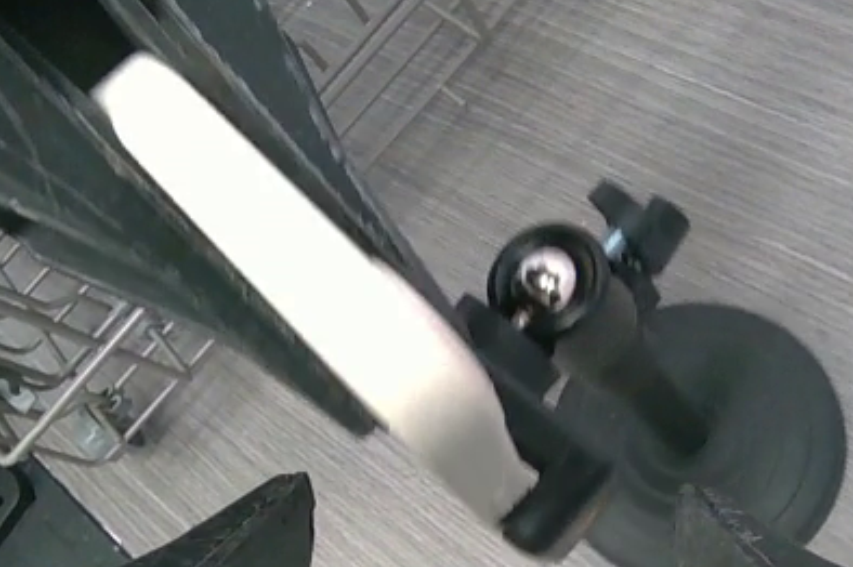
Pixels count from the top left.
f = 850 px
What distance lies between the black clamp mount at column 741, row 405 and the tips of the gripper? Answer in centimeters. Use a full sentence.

The separation between the fingertips and the black clamp mount at column 741, row 405 measures 19.5 centimetres.

